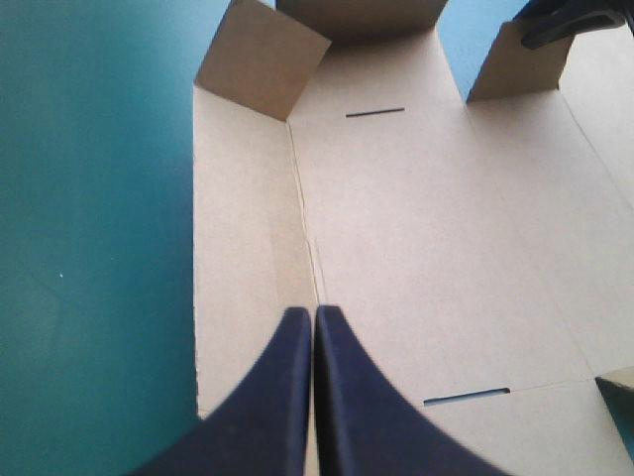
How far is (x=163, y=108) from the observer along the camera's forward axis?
1.686ft

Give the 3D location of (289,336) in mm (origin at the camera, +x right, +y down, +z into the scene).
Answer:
(-5, 25, 99)

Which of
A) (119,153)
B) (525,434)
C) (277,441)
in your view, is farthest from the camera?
(119,153)

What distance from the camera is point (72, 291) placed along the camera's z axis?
15.18 inches

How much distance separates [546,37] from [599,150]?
12.8 cm

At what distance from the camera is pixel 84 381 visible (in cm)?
34.4

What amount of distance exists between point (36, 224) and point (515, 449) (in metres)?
0.408

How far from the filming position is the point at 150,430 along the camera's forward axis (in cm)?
32.5

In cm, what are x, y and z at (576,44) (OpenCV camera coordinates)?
(31.7, -20.5, 59.7)

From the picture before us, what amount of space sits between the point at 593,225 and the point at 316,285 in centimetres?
25.0

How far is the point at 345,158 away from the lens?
18.78 inches

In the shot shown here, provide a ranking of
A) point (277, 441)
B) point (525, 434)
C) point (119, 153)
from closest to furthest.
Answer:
point (277, 441) → point (525, 434) → point (119, 153)

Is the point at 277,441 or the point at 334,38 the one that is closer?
the point at 277,441

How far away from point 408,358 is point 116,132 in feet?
1.151

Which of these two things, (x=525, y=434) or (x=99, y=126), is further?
(x=99, y=126)

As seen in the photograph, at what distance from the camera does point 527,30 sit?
462 millimetres

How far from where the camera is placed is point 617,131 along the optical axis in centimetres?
50.5

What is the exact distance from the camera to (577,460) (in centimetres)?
31.7

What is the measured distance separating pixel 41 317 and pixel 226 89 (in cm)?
23.8

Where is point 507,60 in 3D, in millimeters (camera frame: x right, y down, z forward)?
(194, -152, 491)

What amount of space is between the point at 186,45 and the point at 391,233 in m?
0.344

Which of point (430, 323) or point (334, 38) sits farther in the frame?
point (334, 38)

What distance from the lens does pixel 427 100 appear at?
0.530m
